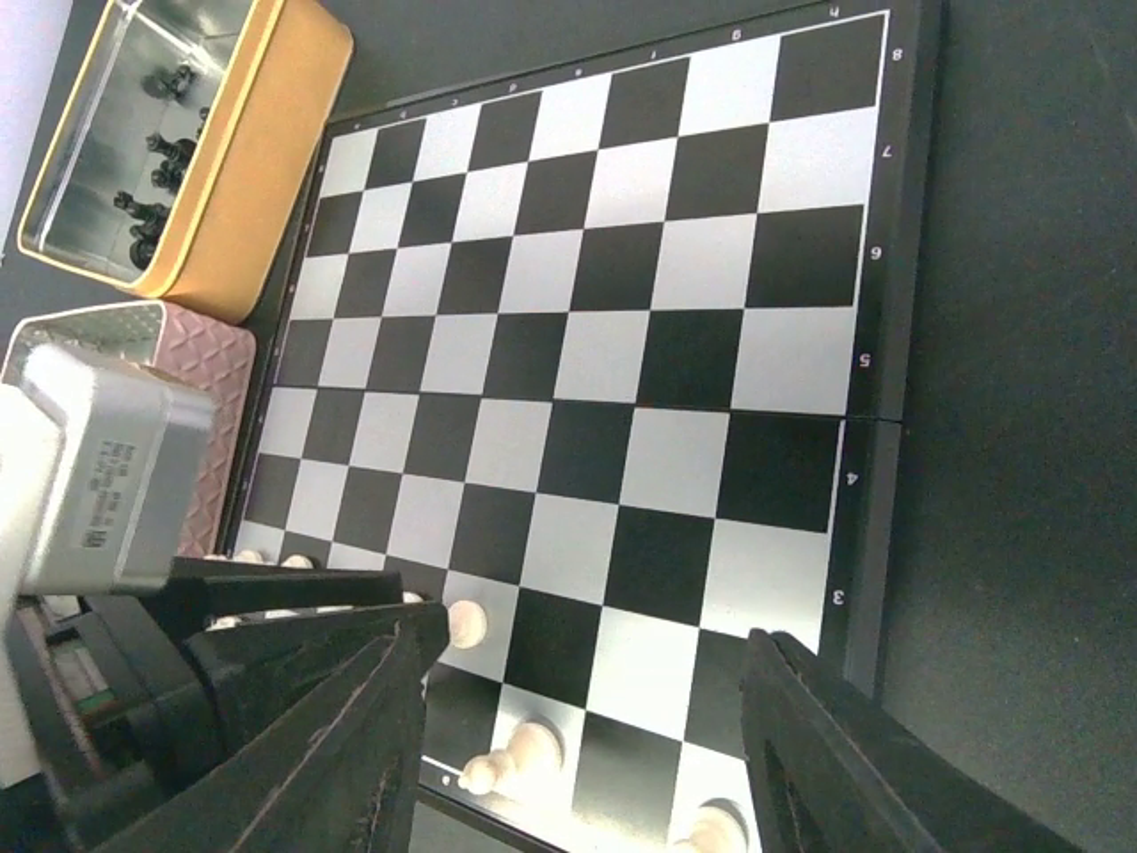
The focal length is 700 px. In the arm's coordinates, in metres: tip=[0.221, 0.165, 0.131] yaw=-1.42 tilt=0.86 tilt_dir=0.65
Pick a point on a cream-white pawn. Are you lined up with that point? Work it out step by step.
Cream-white pawn: pixel (720, 821)
Spot straight below the gripper: (778, 647)
Error right in the picture ≈ -0.017 m
Error up in the picture ≈ -0.044 m
Picture right, in the arm's axes = (cos(yaw), sin(yaw)) = (cos(-1.42), sin(-1.42)) = (0.150, -0.989)
Picture up, in the arm's axes = (-sin(yaw), cos(yaw)) = (0.989, 0.150)
Move = error right * picture right + error up * picture up = -0.017 * (0.150, -0.989) + (-0.044) * (0.989, 0.150) = (-0.046, 0.010) m
New position = tip + move = (0.221, 0.165) + (-0.046, 0.010) = (0.175, 0.175) m
Distance to move = sqrt((-0.046)^2 + 0.010^2) = 0.047 m
Lined up (within 0.02 m)? 0.047 >= 0.02, so no
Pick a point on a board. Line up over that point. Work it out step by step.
Board: pixel (587, 391)
Spot straight below the gripper: (778, 647)
Error right in the picture ≈ -0.056 m
Error up in the picture ≈ 0.081 m
Picture right, in the arm's axes = (cos(yaw), sin(yaw)) = (cos(-1.42), sin(-1.42)) = (0.150, -0.989)
Picture up, in the arm's axes = (-sin(yaw), cos(yaw)) = (0.989, 0.150)
Move = error right * picture right + error up * picture up = -0.056 * (0.150, -0.989) + 0.081 * (0.989, 0.150) = (0.072, 0.068) m
New position = tip + move = (0.221, 0.165) + (0.072, 0.068) = (0.293, 0.233) m
Distance to move = sqrt(0.072^2 + 0.068^2) = 0.099 m
Lined up to begin with (within 0.02 m)? 0.099 >= 0.02, so no
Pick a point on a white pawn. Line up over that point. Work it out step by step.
White pawn: pixel (516, 772)
Spot straight below the gripper: (778, 647)
Error right in the picture ≈ -0.072 m
Error up in the picture ≈ -0.036 m
Picture right, in the arm's axes = (cos(yaw), sin(yaw)) = (cos(-1.42), sin(-1.42)) = (0.150, -0.989)
Picture up, in the arm's axes = (-sin(yaw), cos(yaw)) = (0.989, 0.150)
Move = error right * picture right + error up * picture up = -0.072 * (0.150, -0.989) + (-0.036) * (0.989, 0.150) = (-0.046, 0.066) m
New position = tip + move = (0.221, 0.165) + (-0.046, 0.066) = (0.175, 0.231) m
Distance to move = sqrt((-0.046)^2 + 0.066^2) = 0.080 m
Lined up to begin with (within 0.02 m)? 0.080 >= 0.02, so no
